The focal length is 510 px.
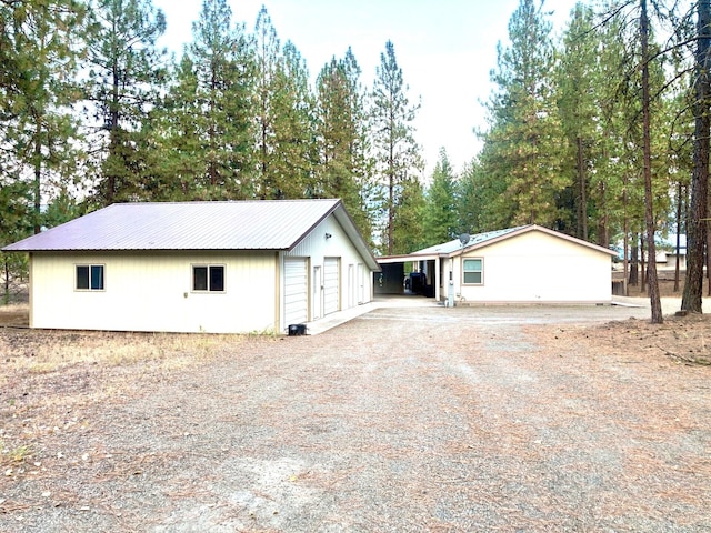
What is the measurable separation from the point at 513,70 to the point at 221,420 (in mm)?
28665

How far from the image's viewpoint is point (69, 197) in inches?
708

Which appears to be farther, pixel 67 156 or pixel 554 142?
pixel 554 142

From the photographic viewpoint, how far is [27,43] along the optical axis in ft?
37.2

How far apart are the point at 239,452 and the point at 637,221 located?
89.0ft

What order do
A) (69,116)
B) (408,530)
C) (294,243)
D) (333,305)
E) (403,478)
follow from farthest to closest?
(333,305), (69,116), (294,243), (403,478), (408,530)

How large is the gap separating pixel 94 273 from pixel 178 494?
1237 cm

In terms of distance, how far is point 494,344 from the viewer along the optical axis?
1004 cm

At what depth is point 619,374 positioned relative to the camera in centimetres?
705

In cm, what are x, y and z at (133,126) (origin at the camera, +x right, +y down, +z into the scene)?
(-959, -608, 2202)

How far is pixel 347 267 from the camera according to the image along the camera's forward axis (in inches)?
744

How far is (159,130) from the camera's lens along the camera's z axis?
2264 cm

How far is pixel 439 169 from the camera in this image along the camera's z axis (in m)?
44.8

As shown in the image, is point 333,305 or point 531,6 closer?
point 333,305

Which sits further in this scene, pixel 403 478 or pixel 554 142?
pixel 554 142

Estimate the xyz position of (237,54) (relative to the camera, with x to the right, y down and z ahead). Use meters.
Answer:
(-5.67, -10.14, 24.38)

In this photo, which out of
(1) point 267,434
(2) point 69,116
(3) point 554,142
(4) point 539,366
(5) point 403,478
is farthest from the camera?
(3) point 554,142

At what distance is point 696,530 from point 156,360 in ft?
25.4

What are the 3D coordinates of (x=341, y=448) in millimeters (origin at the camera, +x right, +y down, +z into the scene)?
(-117, 1534, 4297)

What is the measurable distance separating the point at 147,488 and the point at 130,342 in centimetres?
883

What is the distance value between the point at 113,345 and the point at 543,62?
2624 centimetres

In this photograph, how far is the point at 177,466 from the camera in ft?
12.7

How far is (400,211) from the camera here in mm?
31047
